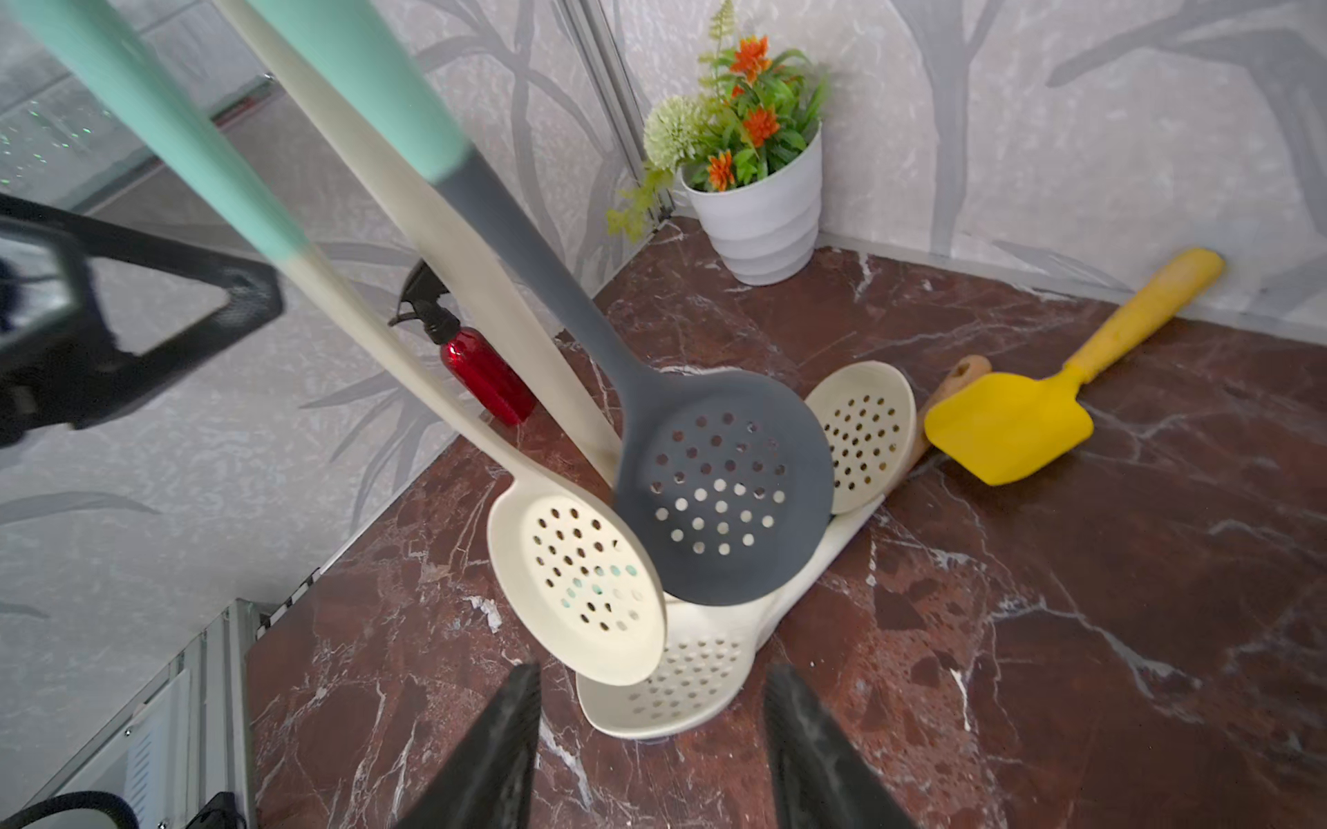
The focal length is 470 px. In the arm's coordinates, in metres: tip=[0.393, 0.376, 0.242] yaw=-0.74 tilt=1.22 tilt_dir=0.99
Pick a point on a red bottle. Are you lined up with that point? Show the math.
Red bottle: pixel (482, 374)
Where the gripper would land if it went straight down: (813, 792)
Offset right in the picture: about -0.248 m
Offset up in the picture: about 0.322 m
Picture right, in the arm's axes = (cos(yaw), sin(yaw)) = (cos(-0.74), sin(-0.74)) = (0.738, -0.674)
Picture up, in the arm's axes = (-sin(yaw), cos(yaw)) = (0.674, 0.738)
Move = offset right * picture right + offset up * picture up = -0.248 * (0.738, -0.674) + 0.322 * (0.674, 0.738) = (0.034, 0.405) m
Goal = tip + move = (0.393, 0.376) + (0.034, 0.405) = (0.427, 0.781) m
Length of the move = sqrt(0.034^2 + 0.405^2) = 0.406 m
Lined up (within 0.02 m)? 0.406 >= 0.02, so no
